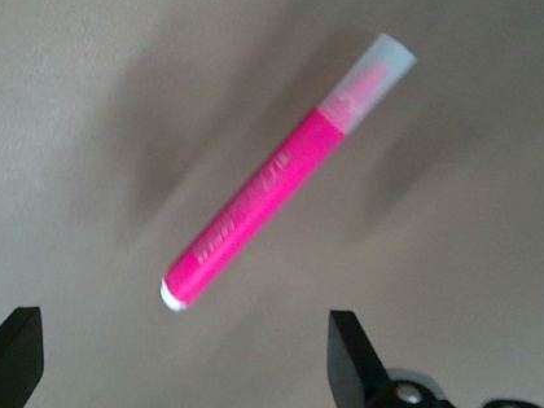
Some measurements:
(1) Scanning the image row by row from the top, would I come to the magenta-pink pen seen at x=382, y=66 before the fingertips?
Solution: yes
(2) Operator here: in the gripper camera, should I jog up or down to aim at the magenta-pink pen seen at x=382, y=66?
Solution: up
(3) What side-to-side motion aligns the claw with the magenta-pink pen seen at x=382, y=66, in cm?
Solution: 6.8 centimeters to the right
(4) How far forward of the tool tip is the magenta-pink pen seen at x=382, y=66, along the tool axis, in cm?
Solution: 2.4 centimeters
